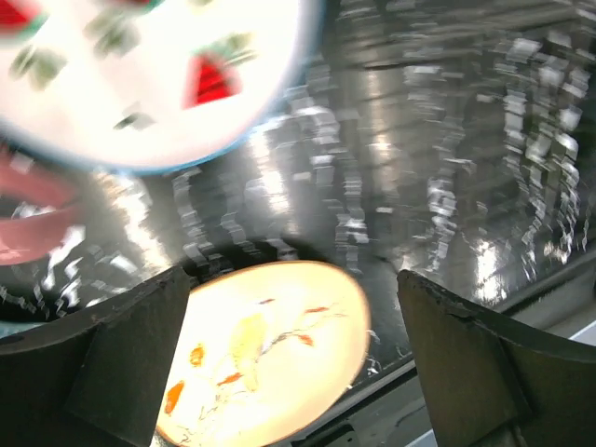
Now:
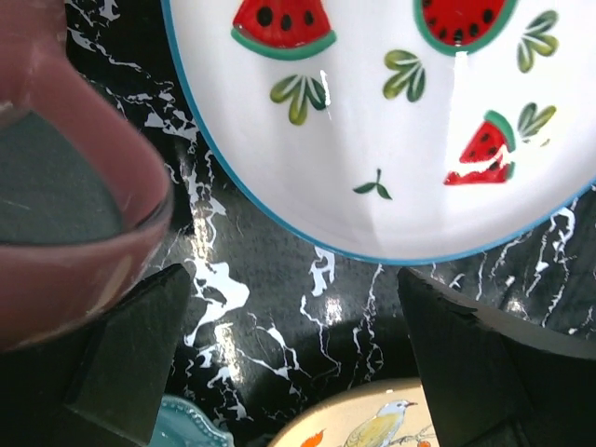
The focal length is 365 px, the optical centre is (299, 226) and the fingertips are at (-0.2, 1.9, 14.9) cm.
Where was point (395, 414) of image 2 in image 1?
[261, 313]
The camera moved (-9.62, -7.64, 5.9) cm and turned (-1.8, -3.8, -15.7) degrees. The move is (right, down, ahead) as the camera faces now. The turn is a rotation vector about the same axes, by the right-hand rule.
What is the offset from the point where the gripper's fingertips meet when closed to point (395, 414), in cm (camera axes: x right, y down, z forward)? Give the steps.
Same point in image 1: (261, 313)
Lens distortion: small
With the camera's turn undone = (261, 313) rotated by (1.8, 3.8, 15.7) degrees = (265, 291)
Shift in x = 265 - 395 = -130 px
Pixels from centre = 265 - 299 = -34 px
Depth = (focal length * move right - pixels from centre * move ahead) / shift = (365 * (-9.62) - (-34) * 5.9) / (-130) = (-3511.3 - (-200.6)) / (-130) = -3310.7 / (-130) = 25.5 cm
Right of the camera: about 6.8 cm
Down from the camera: about 13.3 cm
Offset = (right, down, depth) - fingertips = (6.8, 13.3, 25.5) - (-0.2, 1.9, 14.9) = (7.0, 11.4, 10.6) cm
Between the fingers? no
